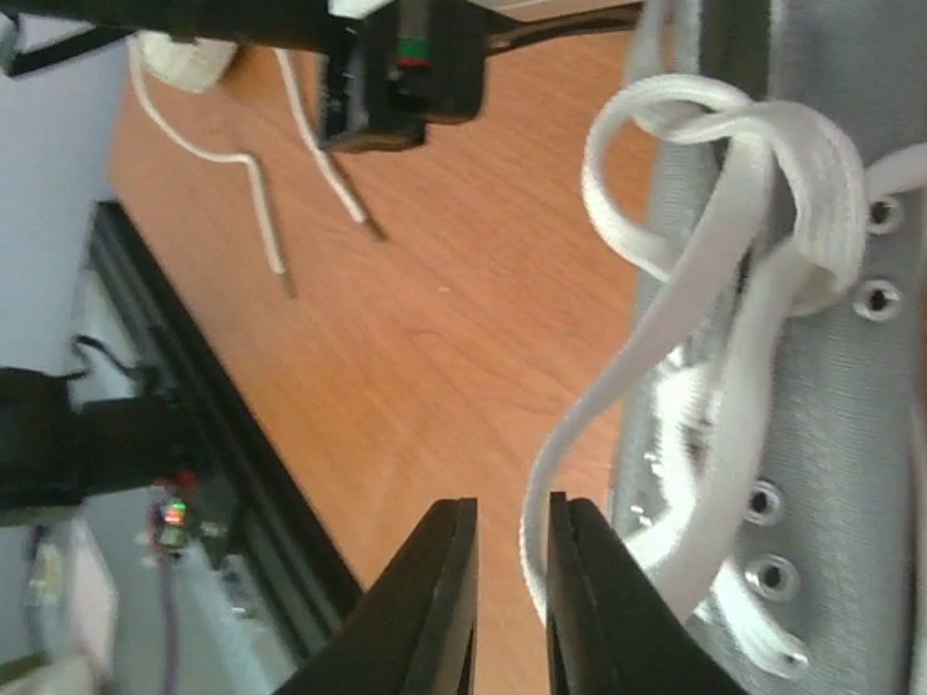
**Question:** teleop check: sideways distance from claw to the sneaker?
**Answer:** Relative to the jaws, the side-to-side position of the sneaker is 0.057 m right.

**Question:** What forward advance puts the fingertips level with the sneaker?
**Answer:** Counting only the direction the gripper points, the sneaker is ahead of the jaw tips by 0.045 m.

